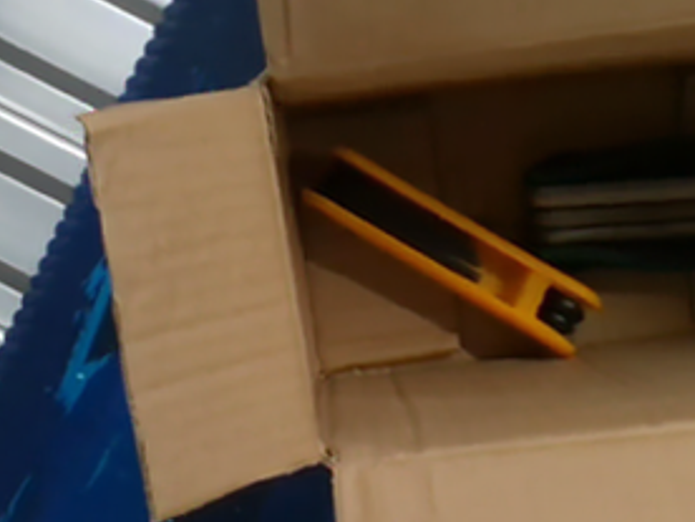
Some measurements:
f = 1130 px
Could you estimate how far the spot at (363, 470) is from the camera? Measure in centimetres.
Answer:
30.5 cm.
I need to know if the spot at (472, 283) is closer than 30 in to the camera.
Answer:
Yes.
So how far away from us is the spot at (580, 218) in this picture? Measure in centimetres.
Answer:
42.8 cm.
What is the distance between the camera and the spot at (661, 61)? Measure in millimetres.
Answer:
418 mm.
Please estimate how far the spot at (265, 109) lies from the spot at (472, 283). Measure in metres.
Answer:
0.156 m.
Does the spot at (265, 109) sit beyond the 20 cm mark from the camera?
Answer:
Yes.
